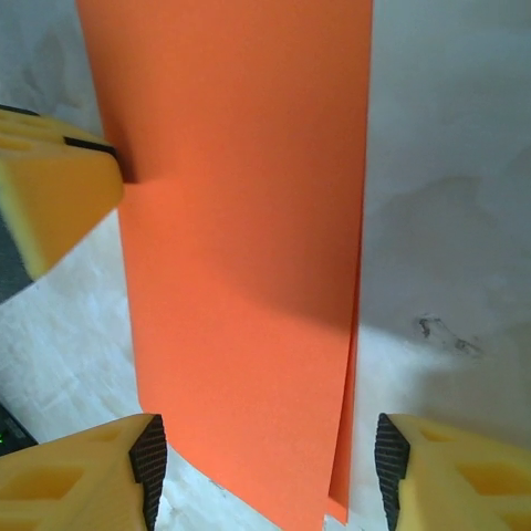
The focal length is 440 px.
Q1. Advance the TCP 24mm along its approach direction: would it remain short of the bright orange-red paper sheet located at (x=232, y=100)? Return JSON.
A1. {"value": true}

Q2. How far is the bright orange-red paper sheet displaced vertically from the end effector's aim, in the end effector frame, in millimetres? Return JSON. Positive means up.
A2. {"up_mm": 64}

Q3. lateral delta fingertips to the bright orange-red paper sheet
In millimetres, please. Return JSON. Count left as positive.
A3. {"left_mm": 9}

